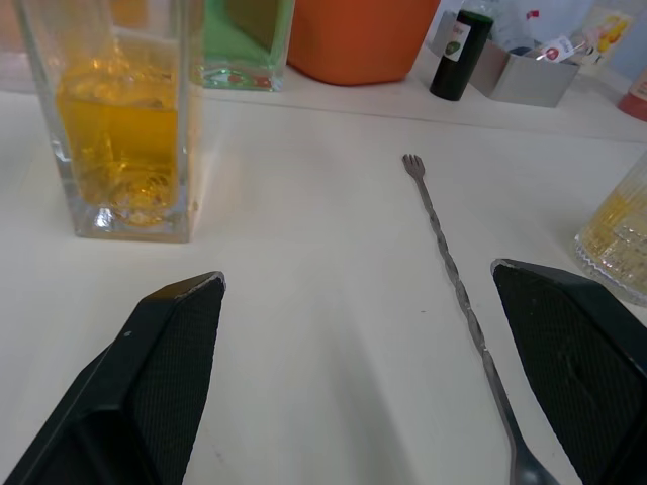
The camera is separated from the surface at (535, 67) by 46 cm.
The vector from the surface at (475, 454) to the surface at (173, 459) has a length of 12 cm.
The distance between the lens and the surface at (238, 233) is 22 cm.
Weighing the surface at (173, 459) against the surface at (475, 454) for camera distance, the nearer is the surface at (173, 459).
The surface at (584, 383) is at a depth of 7 cm.
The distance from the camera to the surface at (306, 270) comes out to 21 cm.
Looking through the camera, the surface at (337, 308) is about 19 cm away.
